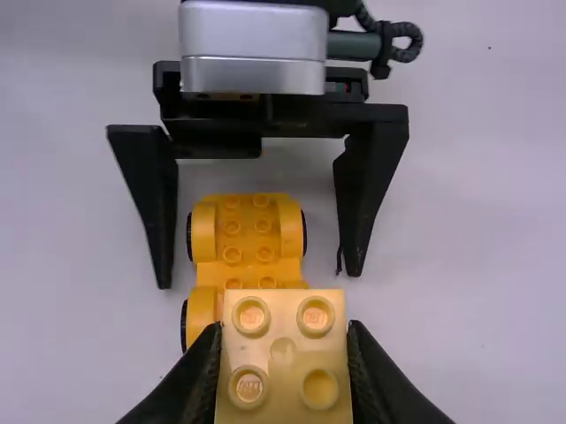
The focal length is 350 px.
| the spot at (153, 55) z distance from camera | 0.29 m. |
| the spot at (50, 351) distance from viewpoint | 0.16 m. |
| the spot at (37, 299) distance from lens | 0.18 m. |
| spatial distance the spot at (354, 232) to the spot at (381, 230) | 0.04 m. |
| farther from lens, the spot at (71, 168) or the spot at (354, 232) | The spot at (71, 168). |
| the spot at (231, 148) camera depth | 0.20 m. |
